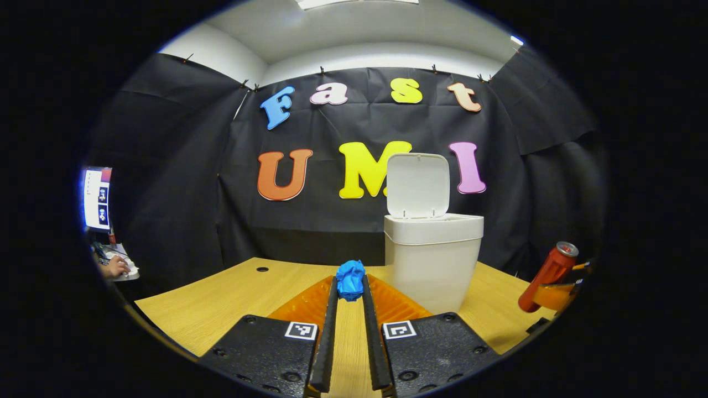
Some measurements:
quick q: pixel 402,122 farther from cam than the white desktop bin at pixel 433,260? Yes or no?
yes
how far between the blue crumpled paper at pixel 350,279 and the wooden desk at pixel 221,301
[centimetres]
Around 45.0 centimetres, point to point.
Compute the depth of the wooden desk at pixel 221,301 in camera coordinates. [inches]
About 11.9 inches from the camera.
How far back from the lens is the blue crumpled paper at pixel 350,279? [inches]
5.2 inches, roughly.
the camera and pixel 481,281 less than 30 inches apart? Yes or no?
yes
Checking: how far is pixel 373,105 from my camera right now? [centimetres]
Depth: 80.1 centimetres.
